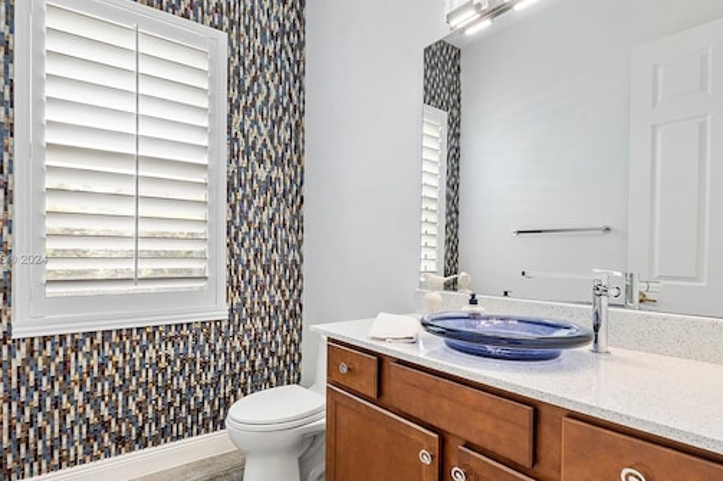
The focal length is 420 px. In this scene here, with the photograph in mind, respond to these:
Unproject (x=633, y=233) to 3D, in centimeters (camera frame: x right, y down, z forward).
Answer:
(82, -2, 136)

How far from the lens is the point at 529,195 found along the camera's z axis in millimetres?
1646

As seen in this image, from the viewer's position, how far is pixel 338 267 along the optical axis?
8.16ft

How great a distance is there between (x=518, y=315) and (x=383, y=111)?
123 cm

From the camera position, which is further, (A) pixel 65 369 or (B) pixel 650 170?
(A) pixel 65 369

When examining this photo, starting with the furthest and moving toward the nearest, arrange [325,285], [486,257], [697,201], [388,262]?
[325,285]
[388,262]
[486,257]
[697,201]

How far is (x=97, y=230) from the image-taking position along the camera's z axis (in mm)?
1980

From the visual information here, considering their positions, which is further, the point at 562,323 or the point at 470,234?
the point at 470,234

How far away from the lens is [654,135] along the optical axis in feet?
4.36

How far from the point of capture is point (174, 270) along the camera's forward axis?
2.22 metres

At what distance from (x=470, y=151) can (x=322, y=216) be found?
1.08m

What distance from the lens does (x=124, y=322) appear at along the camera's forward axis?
2053 mm

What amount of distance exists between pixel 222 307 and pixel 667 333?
6.67 feet

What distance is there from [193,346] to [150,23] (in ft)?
5.79

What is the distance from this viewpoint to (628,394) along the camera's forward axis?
0.92 metres

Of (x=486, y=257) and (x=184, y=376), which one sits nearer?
(x=486, y=257)

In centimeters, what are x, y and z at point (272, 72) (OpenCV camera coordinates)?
(-57, -106, 267)

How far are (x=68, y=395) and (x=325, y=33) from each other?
2.48 metres

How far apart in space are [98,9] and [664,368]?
107 inches

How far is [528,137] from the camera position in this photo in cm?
167

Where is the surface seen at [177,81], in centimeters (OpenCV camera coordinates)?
(-102, -88, 227)

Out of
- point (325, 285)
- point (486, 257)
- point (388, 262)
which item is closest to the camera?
point (486, 257)

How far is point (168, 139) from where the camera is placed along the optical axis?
7.31 feet
